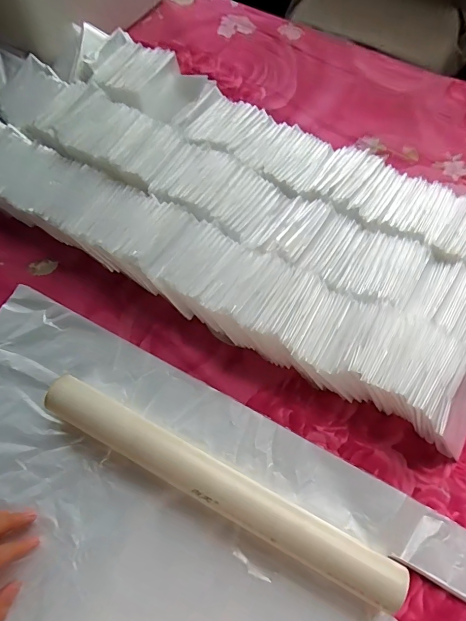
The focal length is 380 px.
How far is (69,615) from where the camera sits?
1.011 ft

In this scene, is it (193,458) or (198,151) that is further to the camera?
(198,151)

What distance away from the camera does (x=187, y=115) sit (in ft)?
1.67

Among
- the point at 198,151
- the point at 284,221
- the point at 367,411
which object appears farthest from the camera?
the point at 198,151

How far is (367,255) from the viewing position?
423mm

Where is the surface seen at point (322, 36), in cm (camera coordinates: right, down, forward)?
(14.4, -43.0, 66.4)

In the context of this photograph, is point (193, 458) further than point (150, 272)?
No

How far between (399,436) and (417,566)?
0.12 meters

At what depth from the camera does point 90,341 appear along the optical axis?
430mm

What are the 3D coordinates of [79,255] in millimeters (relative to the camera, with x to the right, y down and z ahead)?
(-185, -63, 486)

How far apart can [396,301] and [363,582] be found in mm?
262

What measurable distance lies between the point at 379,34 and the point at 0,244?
3.243 ft

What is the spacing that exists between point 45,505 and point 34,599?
0.08m

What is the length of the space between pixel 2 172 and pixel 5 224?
5.8 centimetres

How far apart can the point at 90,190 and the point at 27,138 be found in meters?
0.11

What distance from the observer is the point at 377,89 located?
1.980 feet

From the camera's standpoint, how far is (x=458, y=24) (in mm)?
996

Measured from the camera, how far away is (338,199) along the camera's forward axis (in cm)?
44.9

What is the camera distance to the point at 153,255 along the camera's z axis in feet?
1.41

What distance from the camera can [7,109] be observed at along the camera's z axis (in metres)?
0.53

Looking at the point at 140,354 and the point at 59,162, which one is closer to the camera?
the point at 140,354

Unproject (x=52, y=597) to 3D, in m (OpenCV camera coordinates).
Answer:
(-0.157, 0.250, 0.313)

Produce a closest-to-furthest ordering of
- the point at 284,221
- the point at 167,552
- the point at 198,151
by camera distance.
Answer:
the point at 167,552 < the point at 284,221 < the point at 198,151
